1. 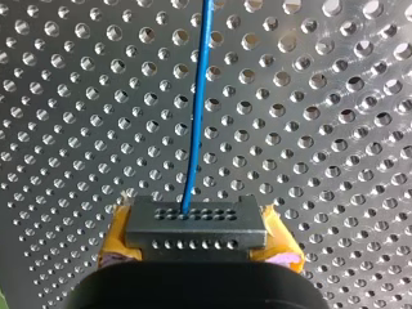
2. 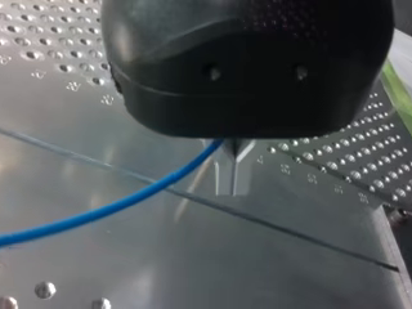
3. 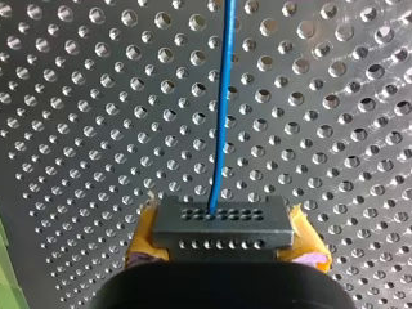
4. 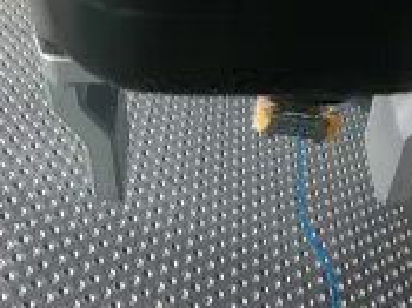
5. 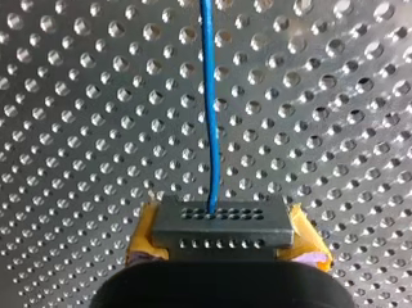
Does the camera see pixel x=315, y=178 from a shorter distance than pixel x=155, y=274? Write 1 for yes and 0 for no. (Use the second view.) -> 0
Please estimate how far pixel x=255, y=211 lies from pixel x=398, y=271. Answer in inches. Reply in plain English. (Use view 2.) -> Looks like 3.6 inches.
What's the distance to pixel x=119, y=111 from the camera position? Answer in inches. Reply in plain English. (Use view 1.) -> Close to 10.1 inches.
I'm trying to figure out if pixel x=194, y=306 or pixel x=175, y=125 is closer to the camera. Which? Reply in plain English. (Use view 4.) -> Going with pixel x=194, y=306.
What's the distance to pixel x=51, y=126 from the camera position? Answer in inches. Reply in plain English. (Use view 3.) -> 11.2 inches, roughly.
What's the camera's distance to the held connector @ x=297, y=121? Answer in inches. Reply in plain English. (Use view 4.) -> Roughly 21.6 inches from the viewpoint.
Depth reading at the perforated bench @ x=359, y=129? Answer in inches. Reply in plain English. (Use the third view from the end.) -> Roughly 9.3 inches.
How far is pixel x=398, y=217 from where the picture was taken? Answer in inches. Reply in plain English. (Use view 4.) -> It's roughly 29.5 inches from the lens.
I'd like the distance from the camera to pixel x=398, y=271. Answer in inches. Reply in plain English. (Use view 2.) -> Approximately 8.8 inches.
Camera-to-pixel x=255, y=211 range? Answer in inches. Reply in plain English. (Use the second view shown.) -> That's 8.3 inches.
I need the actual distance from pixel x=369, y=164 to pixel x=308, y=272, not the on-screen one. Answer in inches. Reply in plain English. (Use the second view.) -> That's roughly 5.8 inches.
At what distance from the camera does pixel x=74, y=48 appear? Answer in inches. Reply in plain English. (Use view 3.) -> Estimated at 9.7 inches.
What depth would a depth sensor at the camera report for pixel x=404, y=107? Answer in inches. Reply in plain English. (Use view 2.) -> Roughly 17.4 inches from the viewpoint.
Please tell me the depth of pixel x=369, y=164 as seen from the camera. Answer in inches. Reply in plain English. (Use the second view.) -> Approximately 12.1 inches.
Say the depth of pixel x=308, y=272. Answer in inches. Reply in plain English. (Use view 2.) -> It's roughly 7.6 inches from the lens.
